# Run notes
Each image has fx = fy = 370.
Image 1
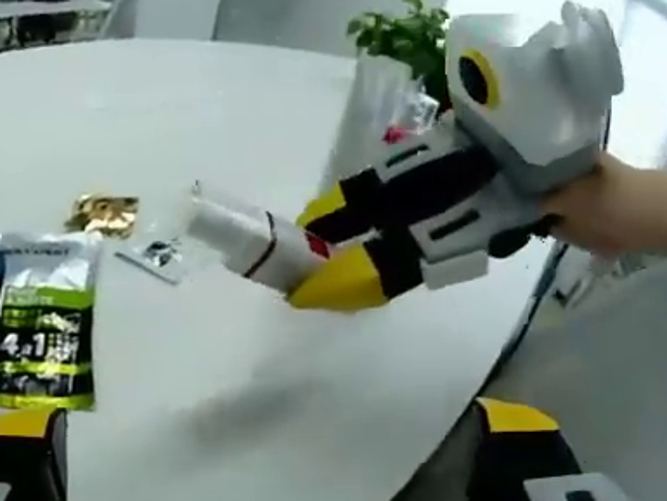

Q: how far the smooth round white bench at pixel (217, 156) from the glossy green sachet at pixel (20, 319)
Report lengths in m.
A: 0.32
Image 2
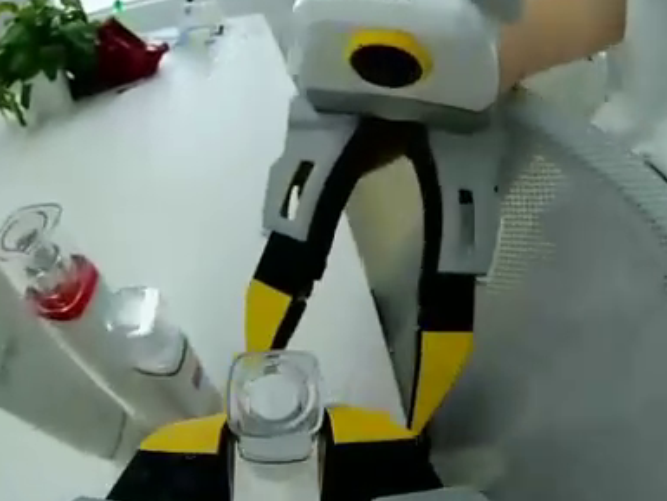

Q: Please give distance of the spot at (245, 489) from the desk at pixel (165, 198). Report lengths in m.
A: 0.35
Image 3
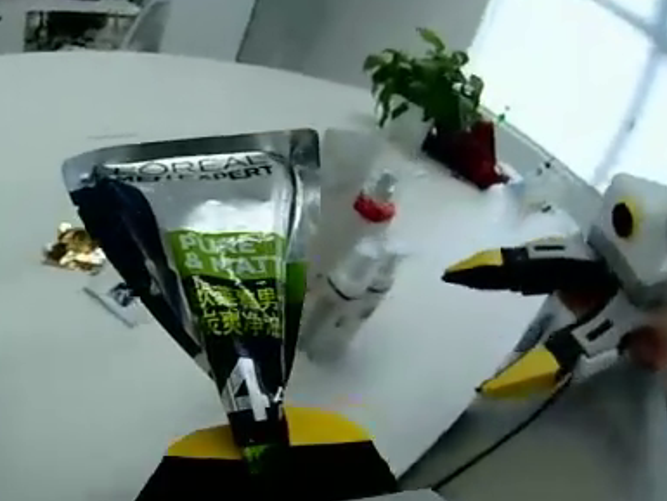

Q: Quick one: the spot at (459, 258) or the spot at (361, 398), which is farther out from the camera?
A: spot at (459, 258)
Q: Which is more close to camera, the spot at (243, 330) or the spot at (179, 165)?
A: spot at (243, 330)
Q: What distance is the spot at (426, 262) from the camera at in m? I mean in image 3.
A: 0.56
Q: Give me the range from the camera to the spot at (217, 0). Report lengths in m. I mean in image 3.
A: 2.34
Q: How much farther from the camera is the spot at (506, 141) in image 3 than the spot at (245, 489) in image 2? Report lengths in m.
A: 1.96
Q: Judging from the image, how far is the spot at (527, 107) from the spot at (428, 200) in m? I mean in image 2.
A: 0.12
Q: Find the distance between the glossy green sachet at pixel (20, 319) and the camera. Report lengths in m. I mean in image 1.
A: 0.18
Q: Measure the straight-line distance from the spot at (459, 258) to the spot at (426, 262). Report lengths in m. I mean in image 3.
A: 0.10
